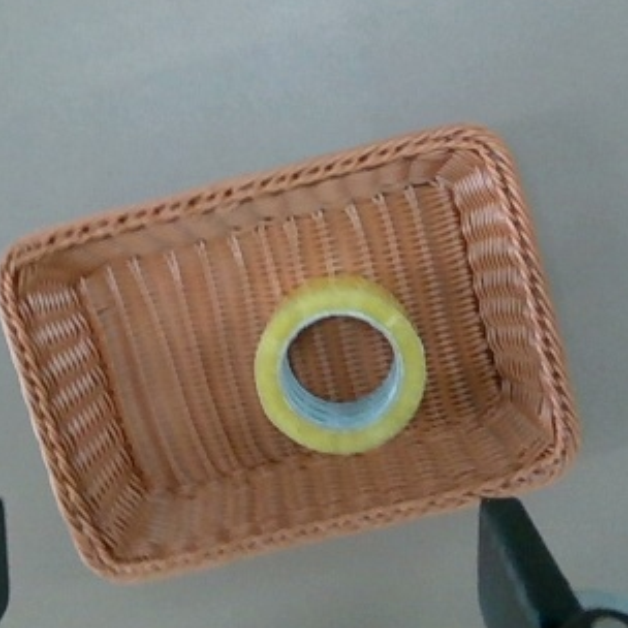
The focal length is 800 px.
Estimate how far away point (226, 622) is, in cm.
59.3
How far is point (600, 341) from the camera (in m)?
0.56
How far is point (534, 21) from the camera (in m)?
0.55
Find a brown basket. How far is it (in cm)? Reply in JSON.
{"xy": [135, 308], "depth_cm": 57.6}
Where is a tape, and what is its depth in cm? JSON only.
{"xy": [327, 426], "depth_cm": 53.3}
